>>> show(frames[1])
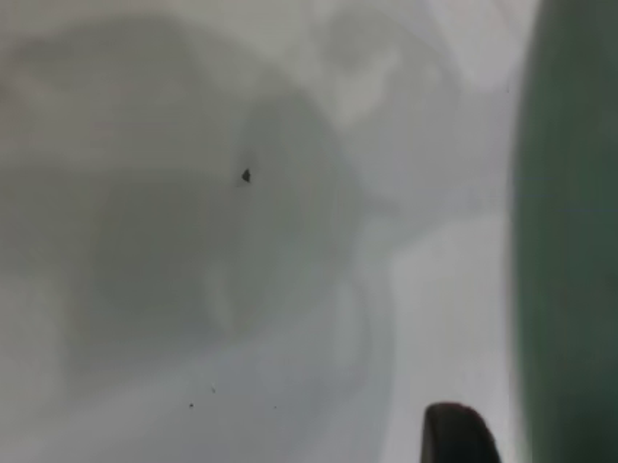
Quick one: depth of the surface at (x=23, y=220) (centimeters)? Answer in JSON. {"answer_cm": 24.5}
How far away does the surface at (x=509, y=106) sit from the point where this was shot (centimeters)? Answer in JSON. {"answer_cm": 45.4}
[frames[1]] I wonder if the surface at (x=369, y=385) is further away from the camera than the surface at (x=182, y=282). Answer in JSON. {"answer": true}
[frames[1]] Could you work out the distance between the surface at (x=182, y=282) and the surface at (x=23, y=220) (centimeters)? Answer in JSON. {"answer_cm": 5.7}
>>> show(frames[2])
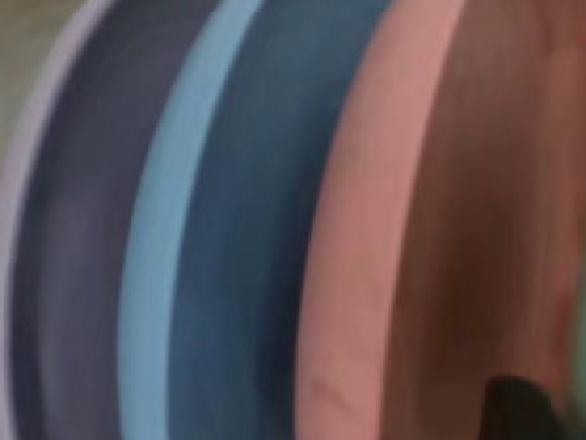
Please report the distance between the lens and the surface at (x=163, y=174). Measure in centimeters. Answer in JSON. {"answer_cm": 15.5}
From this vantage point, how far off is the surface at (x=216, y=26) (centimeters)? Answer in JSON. {"answer_cm": 17.0}
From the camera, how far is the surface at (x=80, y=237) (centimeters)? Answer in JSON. {"answer_cm": 16.9}
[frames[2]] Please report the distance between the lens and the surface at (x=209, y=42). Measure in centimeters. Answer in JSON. {"answer_cm": 16.9}
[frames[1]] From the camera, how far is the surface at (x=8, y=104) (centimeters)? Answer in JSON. {"answer_cm": 24.7}
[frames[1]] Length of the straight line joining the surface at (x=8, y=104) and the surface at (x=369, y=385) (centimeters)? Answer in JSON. {"answer_cm": 17.4}
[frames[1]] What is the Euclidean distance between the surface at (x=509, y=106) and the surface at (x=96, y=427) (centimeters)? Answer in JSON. {"answer_cm": 28.4}
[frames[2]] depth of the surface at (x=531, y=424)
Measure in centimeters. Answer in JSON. {"answer_cm": 10.5}
